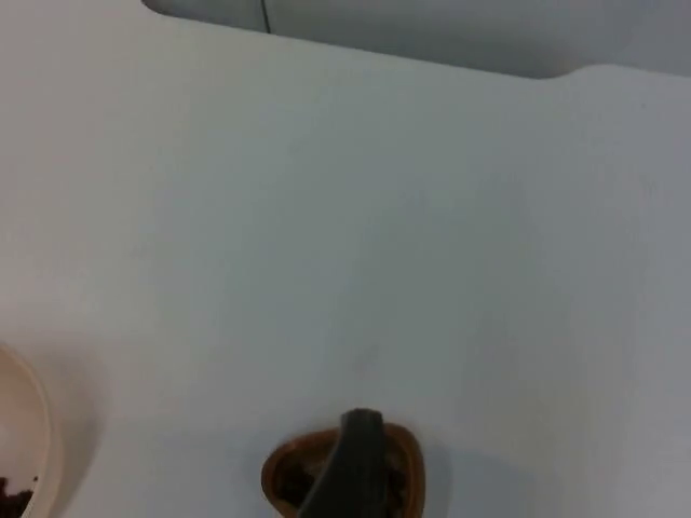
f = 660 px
d(the brown cup at (405, 474), the spot at (501, 37)) (centimetres) ... 36
d(the spot at (147, 144), the spot at (479, 169)) (centimetres) ... 26
d(the spot at (428, 148), the spot at (369, 401)) (centimetres) ... 21
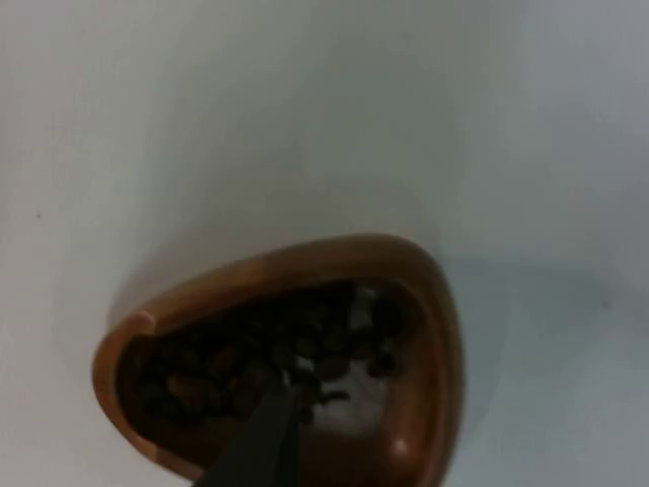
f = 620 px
d(the beans at (275, 356), the spot at (415, 166)) (centimetres) ... 7
d(the spot at (384, 472), the spot at (53, 102)) (centimetres) ... 14
d(the spot at (267, 97), the spot at (199, 410)) (centimetres) ... 9
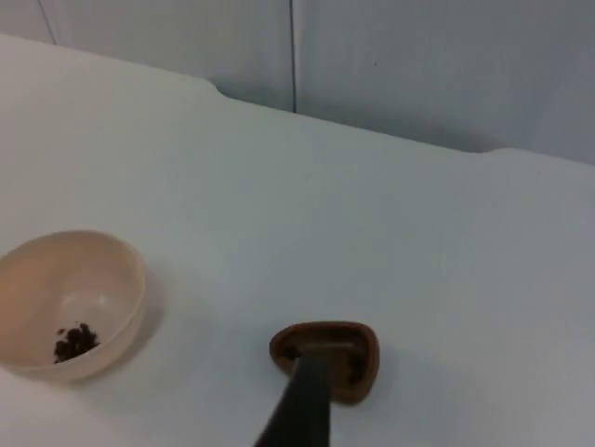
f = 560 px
d(the cup at (340, 350), the bowl at (70, 304)) (centimetres) ... 26
d(the spot at (406, 392), the spot at (98, 176)) (centimetres) ... 43
d(the spot at (456, 233), the spot at (205, 347)) (centimetres) ... 29
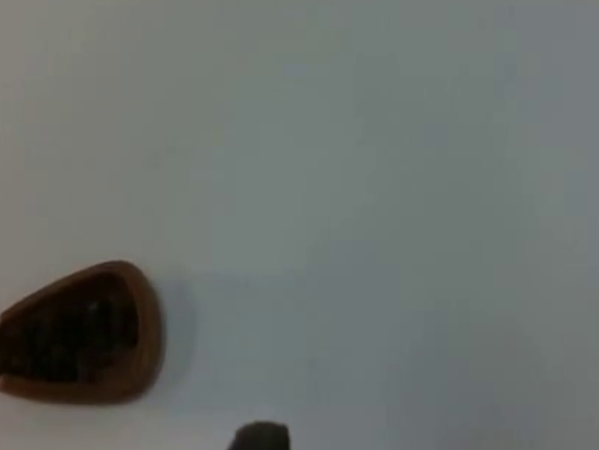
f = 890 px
d(the cup at (66, 339), the spot at (46, 419)) (centimetres) ... 4
d(the spot at (390, 107), the spot at (567, 421)) (centimetres) ... 21
d(the spot at (85, 238), the spot at (353, 406)) (centimetres) ... 18
